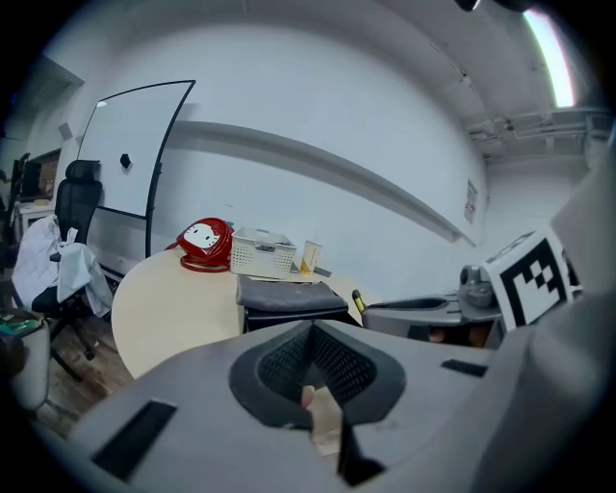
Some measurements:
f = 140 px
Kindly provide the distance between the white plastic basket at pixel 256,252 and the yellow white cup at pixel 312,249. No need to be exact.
10 inches

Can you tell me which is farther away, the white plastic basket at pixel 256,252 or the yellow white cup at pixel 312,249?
The yellow white cup

